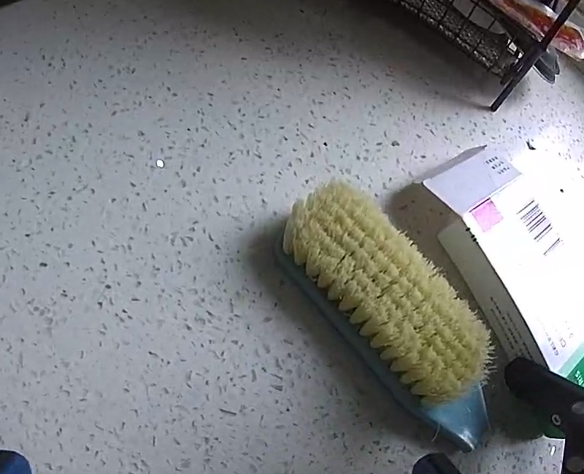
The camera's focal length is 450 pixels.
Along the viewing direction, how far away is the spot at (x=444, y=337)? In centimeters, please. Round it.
14 cm

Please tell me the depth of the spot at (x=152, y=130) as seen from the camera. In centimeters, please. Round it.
17 cm

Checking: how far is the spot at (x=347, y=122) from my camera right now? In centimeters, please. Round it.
19 cm

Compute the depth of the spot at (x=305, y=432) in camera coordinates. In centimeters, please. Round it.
14 cm

